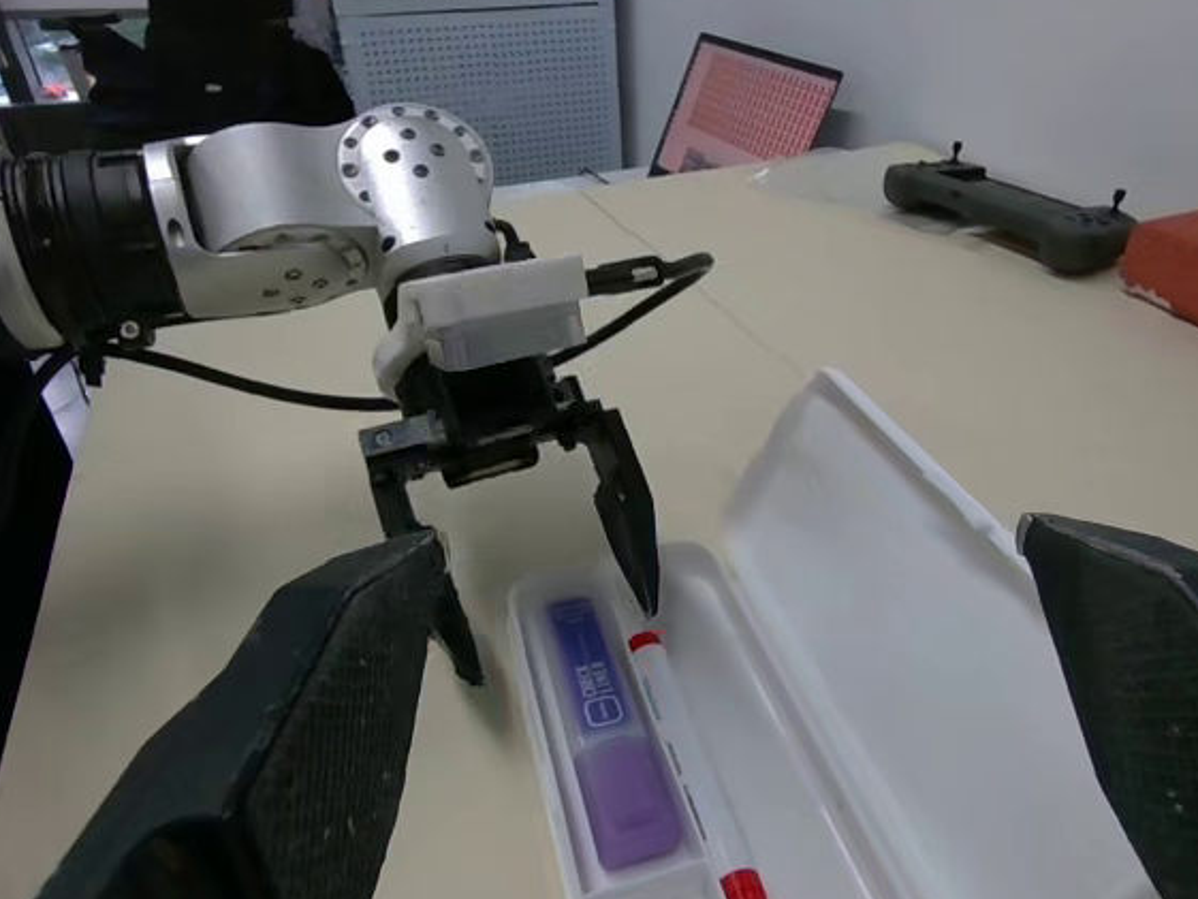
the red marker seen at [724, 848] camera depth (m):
0.26
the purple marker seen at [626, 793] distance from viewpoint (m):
0.25
